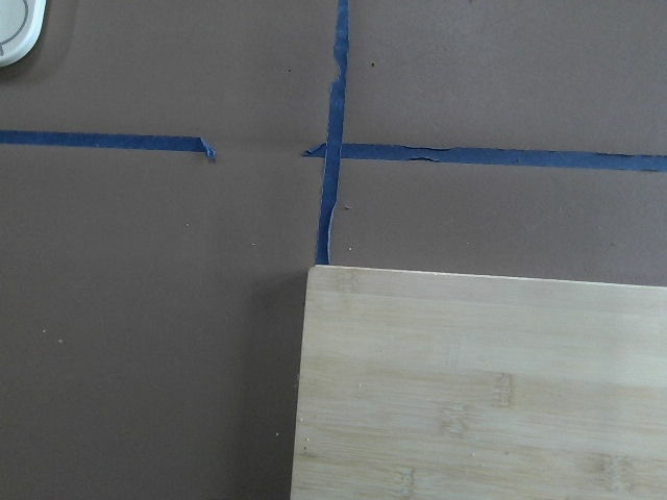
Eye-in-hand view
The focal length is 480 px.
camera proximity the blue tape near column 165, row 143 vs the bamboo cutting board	The bamboo cutting board.
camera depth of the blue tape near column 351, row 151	314 mm.
